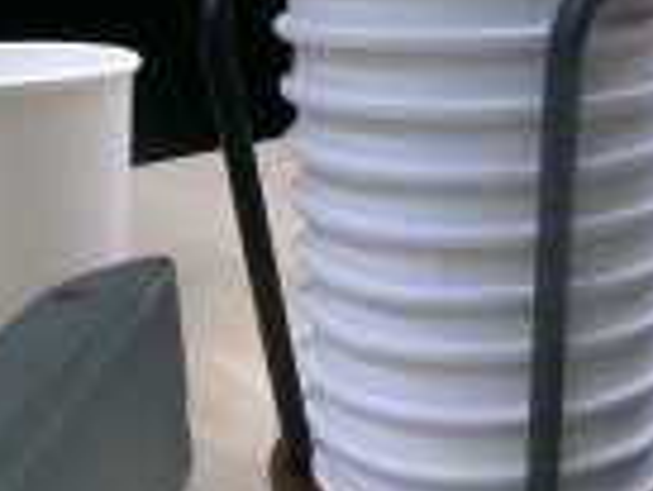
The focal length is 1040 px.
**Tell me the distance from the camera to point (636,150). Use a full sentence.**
By my estimate, point (636,150) is 7.5 inches from the camera.

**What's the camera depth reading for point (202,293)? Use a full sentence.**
In this image, the depth of point (202,293) is roughly 15.9 inches.

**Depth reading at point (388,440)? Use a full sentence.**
Along the camera's viewing axis, point (388,440) is 8.3 inches out.

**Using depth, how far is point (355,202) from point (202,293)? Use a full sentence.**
The direct distance between point (355,202) and point (202,293) works out to 8.4 inches.

